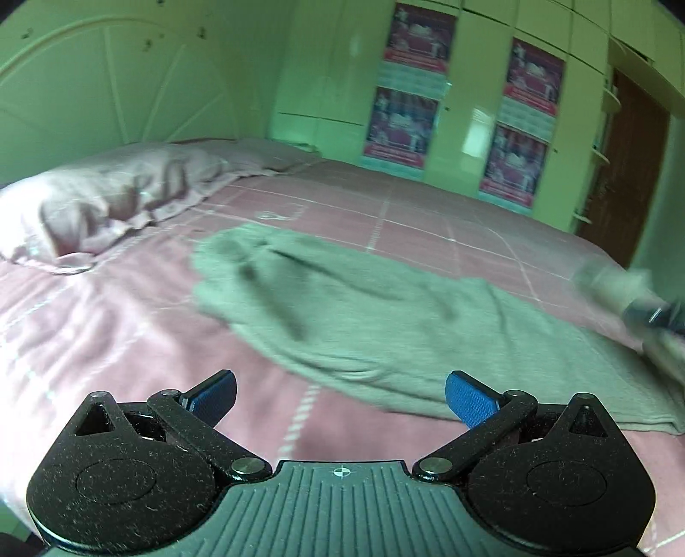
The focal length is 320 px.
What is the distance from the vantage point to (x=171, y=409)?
0.08m

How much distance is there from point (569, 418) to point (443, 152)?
1992 mm

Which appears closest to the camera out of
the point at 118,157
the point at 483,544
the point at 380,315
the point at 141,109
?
the point at 483,544

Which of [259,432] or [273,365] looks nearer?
[259,432]

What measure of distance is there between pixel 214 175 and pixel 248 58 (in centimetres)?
104.8

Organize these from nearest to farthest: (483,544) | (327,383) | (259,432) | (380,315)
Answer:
(483,544)
(259,432)
(327,383)
(380,315)

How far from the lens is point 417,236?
1.978ft

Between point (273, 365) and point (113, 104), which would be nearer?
point (273, 365)

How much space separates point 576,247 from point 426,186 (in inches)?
25.93

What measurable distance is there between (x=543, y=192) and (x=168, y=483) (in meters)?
2.27

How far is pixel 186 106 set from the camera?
3.057 feet

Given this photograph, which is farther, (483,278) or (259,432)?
(483,278)

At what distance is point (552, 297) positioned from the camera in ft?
1.63

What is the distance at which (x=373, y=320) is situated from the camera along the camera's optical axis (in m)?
0.32

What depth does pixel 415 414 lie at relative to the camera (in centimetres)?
22.1

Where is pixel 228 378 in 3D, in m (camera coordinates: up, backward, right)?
(-0.032, -0.120, -0.046)

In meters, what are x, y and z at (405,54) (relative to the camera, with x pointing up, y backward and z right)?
(1.441, -1.503, 0.360)

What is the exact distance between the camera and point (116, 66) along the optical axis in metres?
0.55

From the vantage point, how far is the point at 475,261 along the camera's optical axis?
1.841 feet

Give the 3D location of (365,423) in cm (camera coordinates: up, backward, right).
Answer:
(-8.6, -20.6, 1.4)

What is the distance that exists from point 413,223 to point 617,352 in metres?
0.48

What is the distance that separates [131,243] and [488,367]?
1.518ft

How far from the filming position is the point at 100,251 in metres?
0.33
